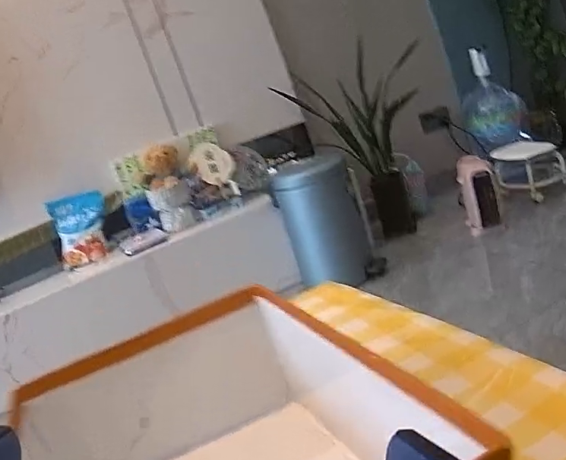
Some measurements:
- Tell me how far into the scene point (517, 260) sits, measured from the camera. Give it in metres.
= 1.51
- What's the z-distance of the orange box seen at (405, 393) from the camera, in metres?
= 0.25
- distance camera point (429, 174)
Give it in metres.
= 2.31
- Quick one: depth of point (128, 142), in metres?
= 1.84
- For point (136, 435) and point (463, 176), whose distance to the camera is larger?
= point (463, 176)
- So how far away from us is point (39, 139) in this picture, in metres?
= 1.73
- Compute the depth of point (105, 409) in camera coordinates. Give it in metres.
= 0.40
